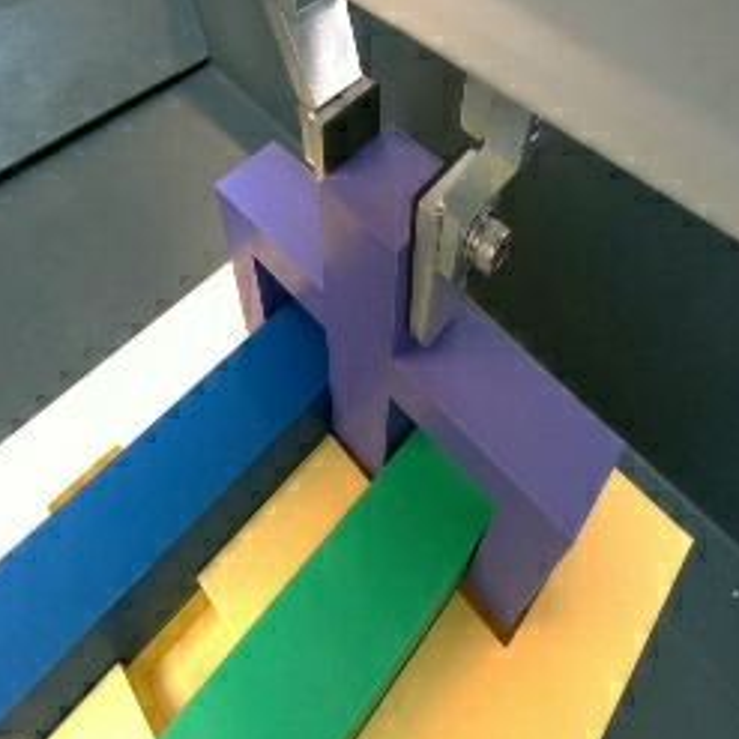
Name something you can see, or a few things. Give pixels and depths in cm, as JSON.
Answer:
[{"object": "green bar", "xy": [345, 602], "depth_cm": 15.0}]

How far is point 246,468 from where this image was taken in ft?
0.56

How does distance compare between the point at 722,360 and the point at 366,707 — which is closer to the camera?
the point at 366,707

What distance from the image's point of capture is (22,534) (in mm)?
184

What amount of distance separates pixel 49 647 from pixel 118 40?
1.307 ft

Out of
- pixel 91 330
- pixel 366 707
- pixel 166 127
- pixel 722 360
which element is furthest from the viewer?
pixel 166 127

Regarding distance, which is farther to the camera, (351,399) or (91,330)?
(91,330)

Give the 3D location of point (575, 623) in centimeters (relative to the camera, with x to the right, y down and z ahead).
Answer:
(7.8, 7.2, 17.5)

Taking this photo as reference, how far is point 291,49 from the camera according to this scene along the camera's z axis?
0.12 meters

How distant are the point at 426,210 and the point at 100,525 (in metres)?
0.14

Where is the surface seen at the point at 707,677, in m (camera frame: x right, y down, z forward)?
(0.157, 0.107, 0.217)

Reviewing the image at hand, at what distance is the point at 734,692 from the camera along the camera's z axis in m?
0.21

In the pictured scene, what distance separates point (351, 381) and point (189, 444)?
0.208ft

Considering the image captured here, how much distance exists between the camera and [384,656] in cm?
14.3

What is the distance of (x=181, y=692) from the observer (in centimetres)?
18.3

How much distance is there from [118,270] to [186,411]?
0.19 m

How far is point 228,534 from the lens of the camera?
0.602 feet

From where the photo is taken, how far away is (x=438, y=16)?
77 millimetres
